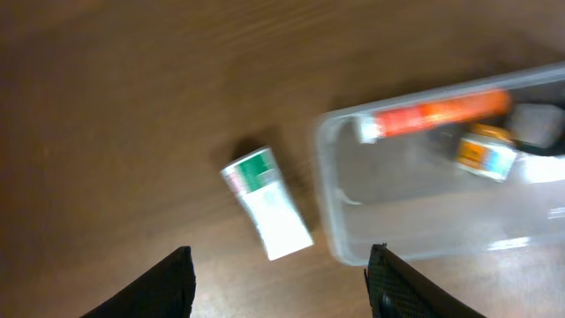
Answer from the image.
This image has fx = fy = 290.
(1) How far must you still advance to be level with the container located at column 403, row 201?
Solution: 20.4 cm
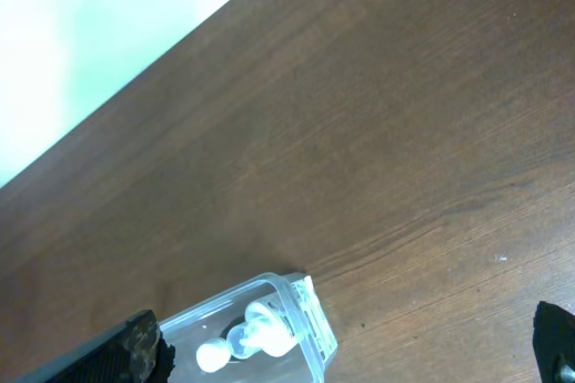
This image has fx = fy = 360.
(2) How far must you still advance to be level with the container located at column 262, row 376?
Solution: 26.3 cm
